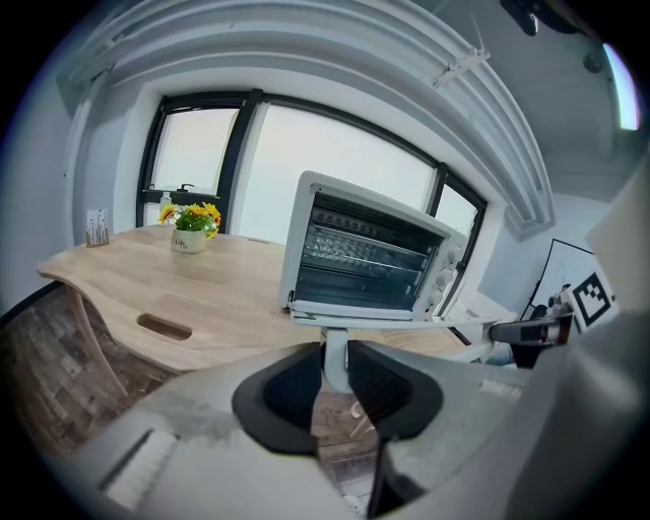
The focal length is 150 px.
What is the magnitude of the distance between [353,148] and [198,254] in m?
1.22

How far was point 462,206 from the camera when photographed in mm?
1305

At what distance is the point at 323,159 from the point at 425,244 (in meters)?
1.02

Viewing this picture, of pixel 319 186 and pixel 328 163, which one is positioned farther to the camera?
pixel 328 163

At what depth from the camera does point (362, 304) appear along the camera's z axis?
0.36m

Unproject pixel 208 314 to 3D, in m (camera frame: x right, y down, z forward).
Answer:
(-0.222, 0.094, 0.232)

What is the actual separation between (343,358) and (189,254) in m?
0.58

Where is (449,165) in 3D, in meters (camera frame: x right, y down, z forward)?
(1.115, -0.916, 1.052)

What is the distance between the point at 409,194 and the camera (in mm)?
1210

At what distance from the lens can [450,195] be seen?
4.053 ft

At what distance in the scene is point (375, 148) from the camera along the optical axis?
40.53 inches

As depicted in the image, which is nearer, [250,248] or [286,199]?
[250,248]

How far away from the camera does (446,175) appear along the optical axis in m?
1.12

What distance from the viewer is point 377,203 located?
9.86 inches

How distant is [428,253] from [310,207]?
1.016 ft

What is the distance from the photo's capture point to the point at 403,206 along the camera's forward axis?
259mm
